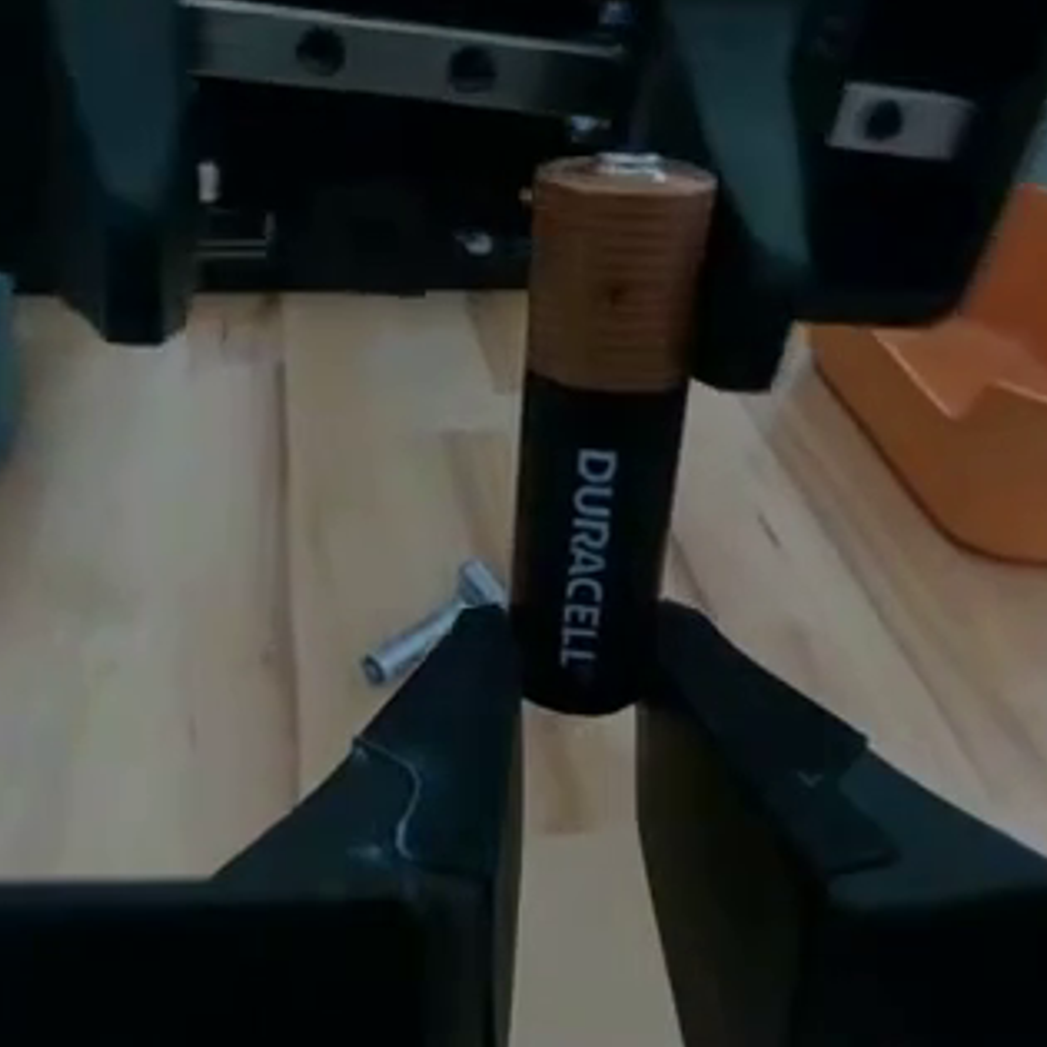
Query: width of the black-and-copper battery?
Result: Approx. 1.4 cm.
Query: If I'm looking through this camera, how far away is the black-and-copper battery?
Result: Approx. 8.6 cm.
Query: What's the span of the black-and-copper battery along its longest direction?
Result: Approx. 5.1 cm.
